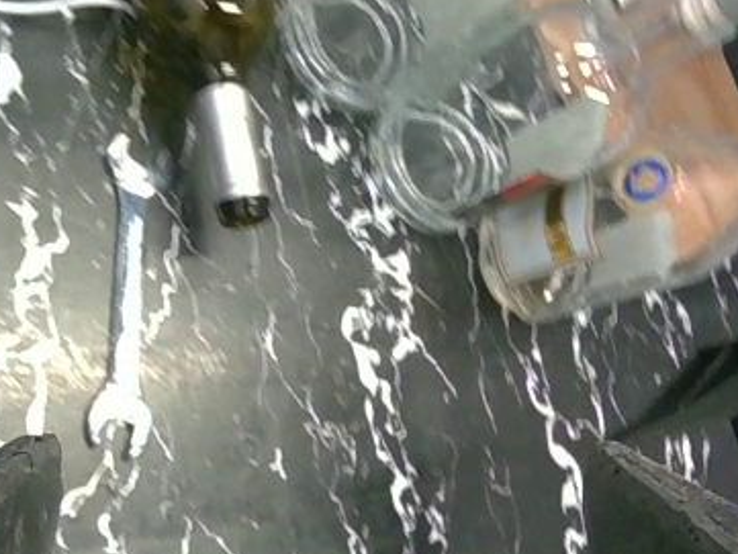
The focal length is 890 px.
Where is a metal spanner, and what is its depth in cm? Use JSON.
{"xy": [115, 411], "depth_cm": 44.1}
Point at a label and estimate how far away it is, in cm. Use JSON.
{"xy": [542, 225], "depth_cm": 53.5}
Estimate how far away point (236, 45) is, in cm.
45.2
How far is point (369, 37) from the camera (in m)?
0.567
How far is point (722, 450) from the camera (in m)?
0.695
